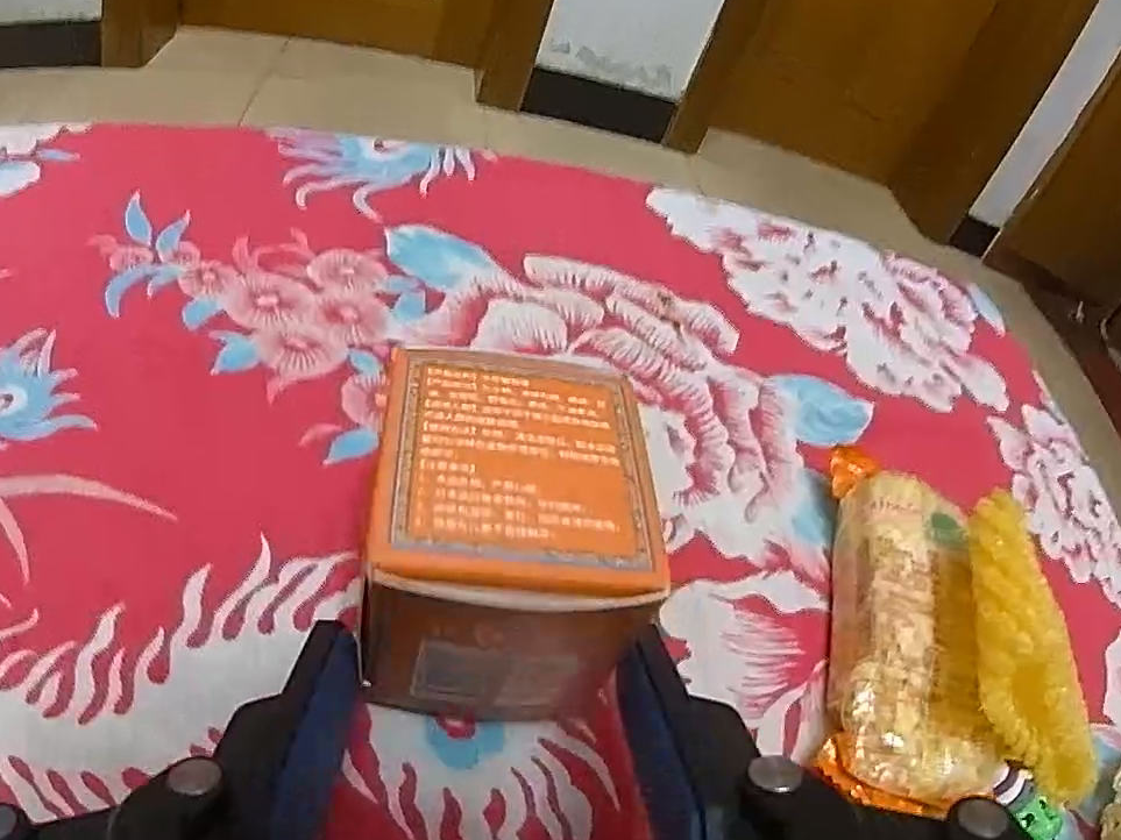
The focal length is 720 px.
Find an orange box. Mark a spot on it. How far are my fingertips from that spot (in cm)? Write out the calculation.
Where the fingertips would meet: pixel (493, 643), depth ~ 13.1 cm
Orange box: pixel (518, 567), depth ~ 9.7 cm
Ahead = object depth - fingertip depth = 9.7 - 13.1 = -3.4 cm
Right of the fingertips ~ 0.4 cm
Down from the fingertips ~ -2.0 cm
Total distance = sqrt(ahead**2 + right**2 + down**2) = sqrt((-3.4)**2 + 0.4**2 + (-2.0)**2) = 4.0 cm
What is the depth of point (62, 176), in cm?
20.1
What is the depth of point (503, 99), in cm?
147.6
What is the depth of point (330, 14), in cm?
147.7
